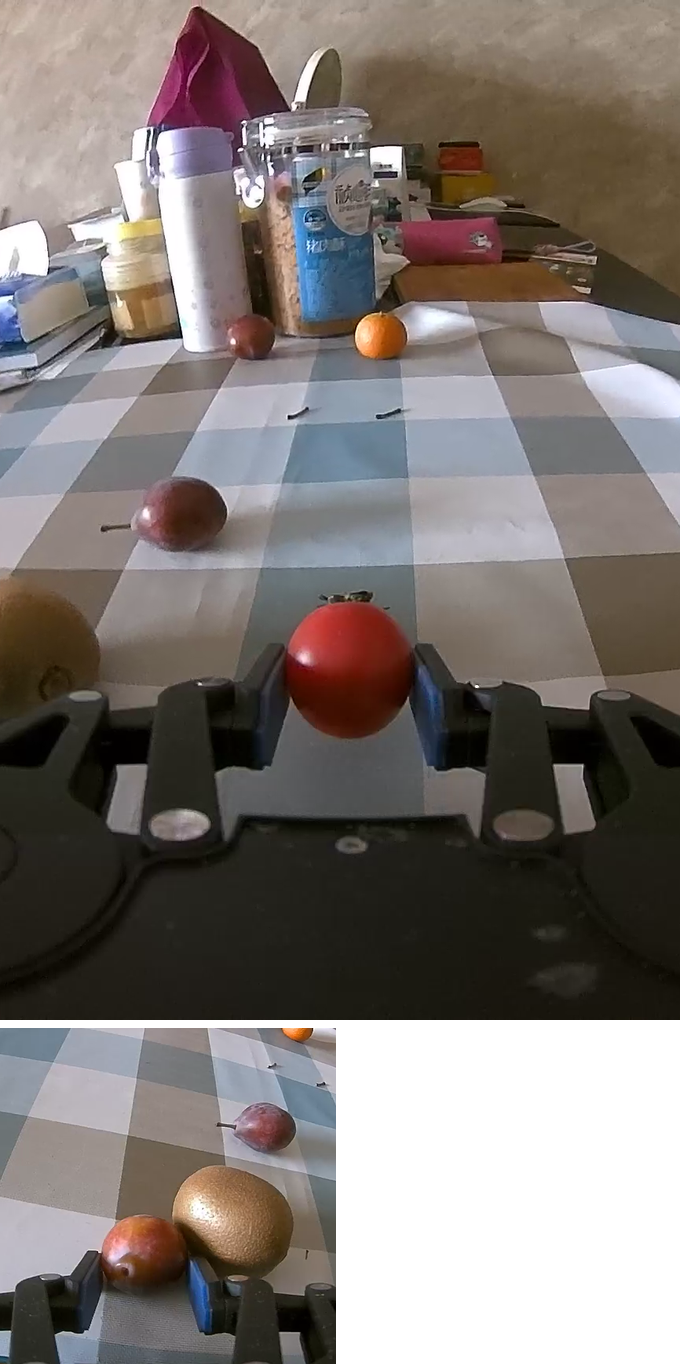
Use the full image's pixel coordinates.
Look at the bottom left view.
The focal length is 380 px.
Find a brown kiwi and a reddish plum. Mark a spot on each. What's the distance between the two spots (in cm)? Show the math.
Brown kiwi: at (233, 1221), depth ≈ 15.5 cm
Reddish plum: at (145, 1252), depth ≈ 14.4 cm
Offset across the image ≈ 3.9 cm
Depth offset = 15.5 − 14.4 = 1.1 cm
Total distance = √(offset across the image² + depth offset²) = √(3.9² + 1.1²) = 4.1 cm
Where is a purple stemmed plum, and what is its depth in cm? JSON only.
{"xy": [265, 1125], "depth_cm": 23.6}
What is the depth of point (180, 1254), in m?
0.152
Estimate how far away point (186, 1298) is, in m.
0.173
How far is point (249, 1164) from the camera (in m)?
0.248
